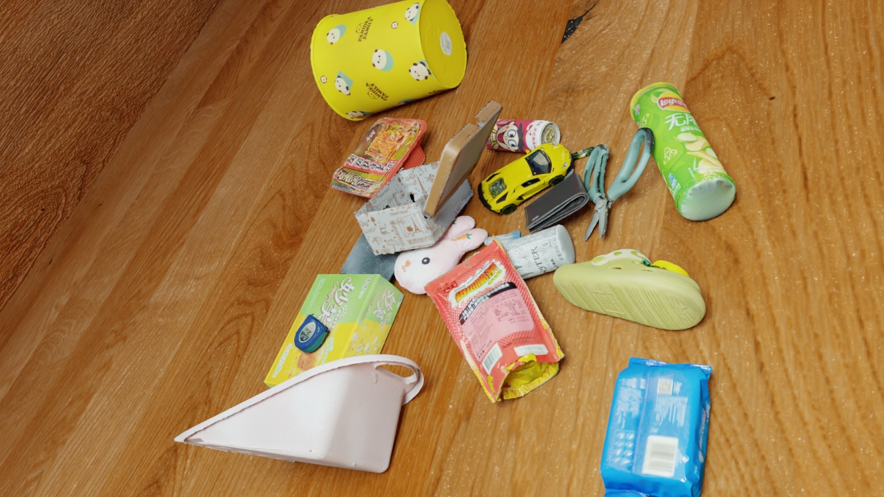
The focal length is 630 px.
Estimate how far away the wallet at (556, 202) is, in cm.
90.9
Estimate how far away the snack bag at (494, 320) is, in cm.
82.4
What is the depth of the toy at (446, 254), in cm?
100.6
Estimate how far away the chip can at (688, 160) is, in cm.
83.2
